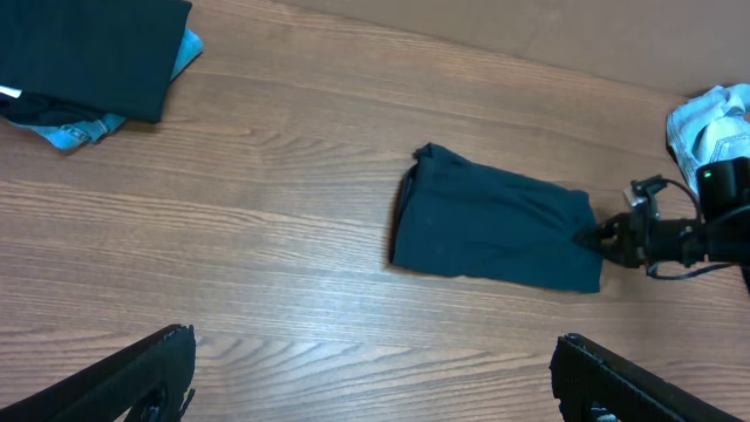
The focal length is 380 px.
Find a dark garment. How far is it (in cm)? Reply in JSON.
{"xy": [488, 222], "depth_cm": 56.5}
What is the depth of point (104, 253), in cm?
44.2
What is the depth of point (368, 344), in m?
0.48
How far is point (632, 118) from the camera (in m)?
0.75
